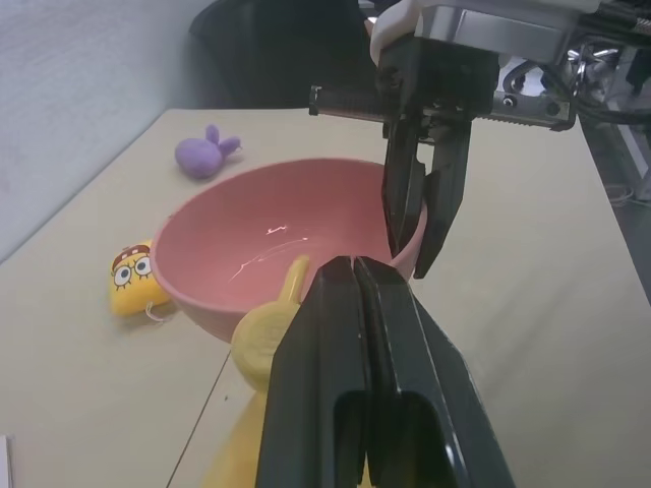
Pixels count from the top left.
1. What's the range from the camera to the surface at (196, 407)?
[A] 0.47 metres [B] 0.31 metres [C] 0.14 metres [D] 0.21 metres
[B]
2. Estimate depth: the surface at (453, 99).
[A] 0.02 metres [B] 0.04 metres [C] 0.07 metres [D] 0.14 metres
[D]
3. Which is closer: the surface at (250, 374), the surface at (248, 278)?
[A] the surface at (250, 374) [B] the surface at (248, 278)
[A]
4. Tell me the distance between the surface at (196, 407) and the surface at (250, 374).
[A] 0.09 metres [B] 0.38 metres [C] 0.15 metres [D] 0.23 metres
[D]
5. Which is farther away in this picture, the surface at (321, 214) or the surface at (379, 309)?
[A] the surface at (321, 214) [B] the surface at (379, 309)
[A]
